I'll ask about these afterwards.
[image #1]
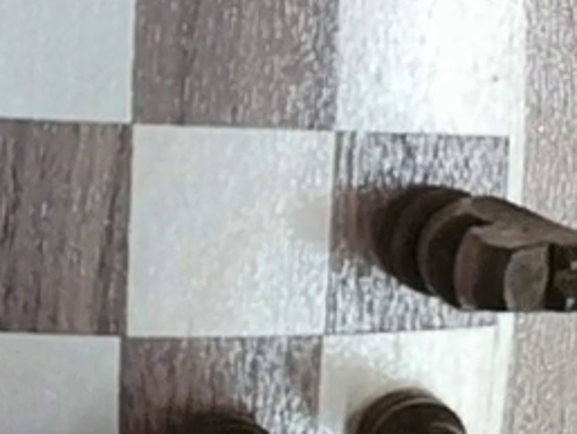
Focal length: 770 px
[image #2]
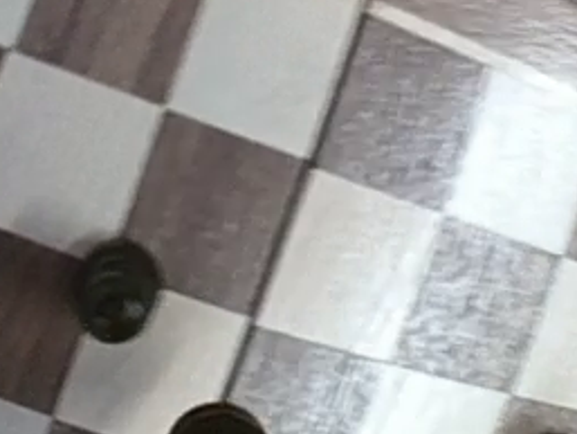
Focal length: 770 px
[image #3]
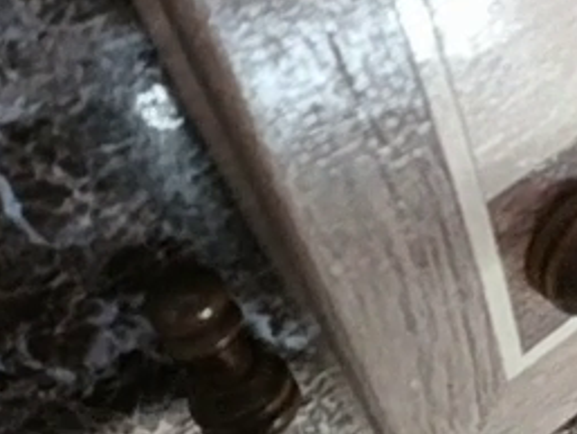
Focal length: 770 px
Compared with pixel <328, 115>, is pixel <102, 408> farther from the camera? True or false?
True.
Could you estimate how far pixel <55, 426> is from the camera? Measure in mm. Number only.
113
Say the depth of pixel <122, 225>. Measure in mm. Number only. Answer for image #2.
136
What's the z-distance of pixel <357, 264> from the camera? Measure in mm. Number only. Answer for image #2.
146
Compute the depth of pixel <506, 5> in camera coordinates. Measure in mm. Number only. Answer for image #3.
79
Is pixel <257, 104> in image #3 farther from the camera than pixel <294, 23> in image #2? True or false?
False.
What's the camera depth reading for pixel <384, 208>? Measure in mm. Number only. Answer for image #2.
146
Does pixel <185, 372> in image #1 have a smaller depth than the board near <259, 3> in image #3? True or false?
False.
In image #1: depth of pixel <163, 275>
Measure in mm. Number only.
109
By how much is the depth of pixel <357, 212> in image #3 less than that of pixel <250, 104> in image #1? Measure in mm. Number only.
26
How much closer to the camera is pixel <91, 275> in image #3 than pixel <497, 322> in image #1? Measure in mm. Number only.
20
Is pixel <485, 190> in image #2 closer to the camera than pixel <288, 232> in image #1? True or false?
False.
